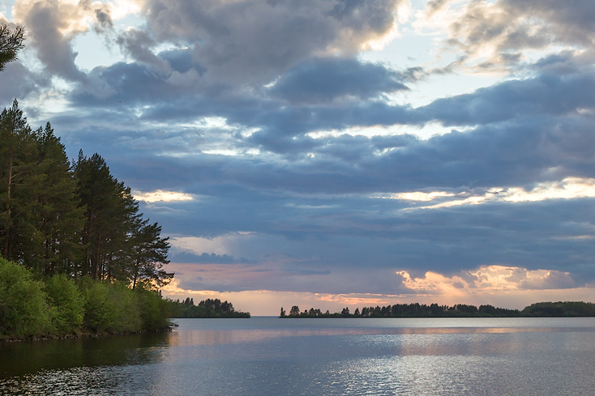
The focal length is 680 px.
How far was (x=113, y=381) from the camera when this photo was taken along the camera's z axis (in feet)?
163

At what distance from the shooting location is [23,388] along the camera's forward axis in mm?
43473

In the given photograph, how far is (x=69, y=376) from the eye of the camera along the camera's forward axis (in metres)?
51.3

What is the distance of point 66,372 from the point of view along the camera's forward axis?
54.5 m

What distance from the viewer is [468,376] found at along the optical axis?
61000 mm

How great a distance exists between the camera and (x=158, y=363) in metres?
68.4

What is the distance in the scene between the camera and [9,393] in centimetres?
4095

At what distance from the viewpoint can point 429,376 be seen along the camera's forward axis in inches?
2387
